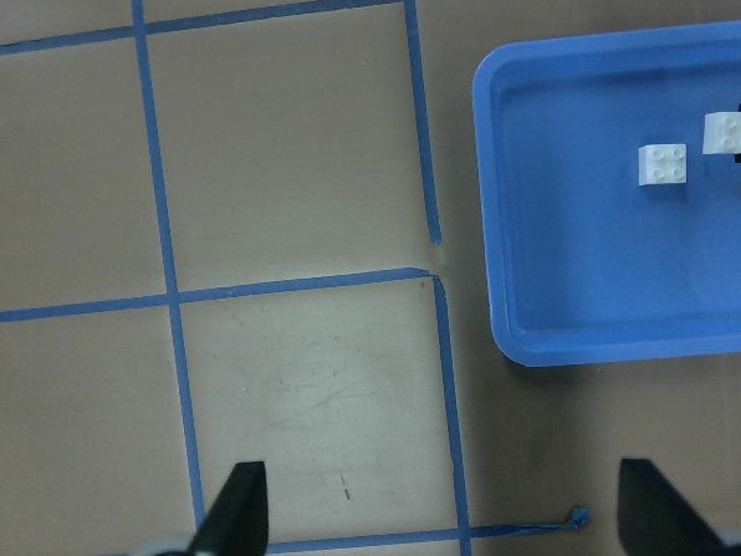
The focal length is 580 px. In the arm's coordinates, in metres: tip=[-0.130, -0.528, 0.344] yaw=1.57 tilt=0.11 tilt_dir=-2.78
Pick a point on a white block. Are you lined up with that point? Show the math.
White block: pixel (662, 163)
Spot straight below the gripper: (434, 321)
Gap right in the picture ≈ 0.188 m
Gap up in the picture ≈ 0.130 m
Picture right, in the arm's axes = (cos(yaw), sin(yaw)) = (cos(1.57), sin(1.57)) = (0.001, 1.000)
Picture up, in the arm's axes = (-sin(yaw), cos(yaw)) = (-1.000, 0.001)
Move = gap right × picture right + gap up × picture up = 0.188 × (0.001, 1.000) + 0.130 × (-1.000, 0.001) = (-0.130, 0.188) m
Goal = tip + move = (-0.130, -0.528) + (-0.130, 0.188) = (-0.260, -0.340) m
Distance to move = √((-0.130)² + 0.188²) = 0.229 m
Lined up (within 0.02 m)? 0.229 ≥ 0.02, so no
